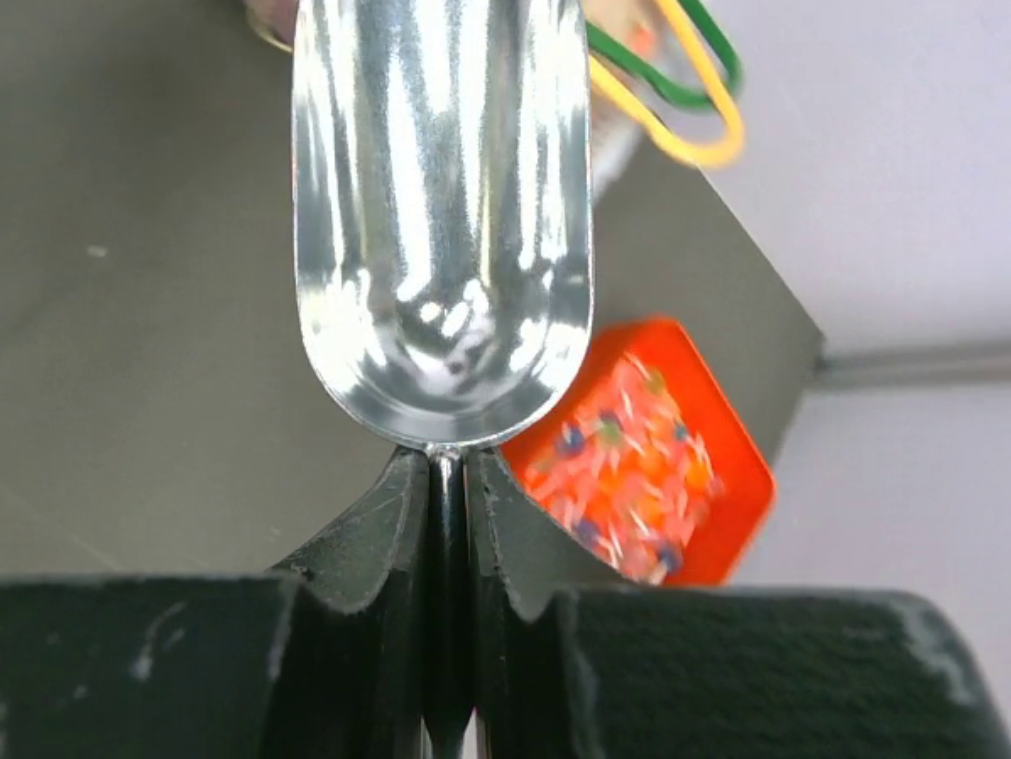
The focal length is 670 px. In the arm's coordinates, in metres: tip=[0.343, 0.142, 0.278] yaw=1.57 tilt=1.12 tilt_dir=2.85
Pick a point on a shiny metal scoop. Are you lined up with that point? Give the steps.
Shiny metal scoop: at (442, 90)
Where the gripper would land, going straight down: (453, 448)
Gap right in the picture ≈ -0.022 m
Gap up in the picture ≈ 0.064 m
Picture right, in the arm's axes = (cos(yaw), sin(yaw)) = (cos(1.57), sin(1.57)) = (0.001, 1.000)
Picture up, in the arm's axes = (-sin(yaw), cos(yaw)) = (-1.000, 0.001)
Move = gap right * picture right + gap up * picture up = -0.022 * (0.001, 1.000) + 0.064 * (-1.000, 0.001) = (-0.064, -0.022) m
Goal = tip + move = (0.343, 0.142) + (-0.064, -0.022) = (0.279, 0.120) m
Distance to move = sqrt((-0.064)^2 + (-0.022)^2) = 0.068 m
Lined up (within 0.02 m)? 0.068 >= 0.02, so no
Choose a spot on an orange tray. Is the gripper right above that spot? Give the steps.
Orange tray: at (660, 344)
Where the gripper would land, going straight down: (453, 448)
Gap right in the picture ≈ 0.312 m
Gap up in the picture ≈ 0.092 m
Picture right, in the arm's axes = (cos(yaw), sin(yaw)) = (cos(1.57), sin(1.57)) = (0.001, 1.000)
Picture up, in the arm's axes = (-sin(yaw), cos(yaw)) = (-1.000, 0.001)
Move = gap right * picture right + gap up * picture up = 0.312 * (0.001, 1.000) + 0.092 * (-1.000, 0.001) = (-0.092, 0.312) m
Goal = tip + move = (0.343, 0.142) + (-0.092, 0.312) = (0.251, 0.454) m
Distance to move = sqrt((-0.092)^2 + 0.312^2) = 0.325 m
Lined up (within 0.02 m)? 0.325 >= 0.02, so no
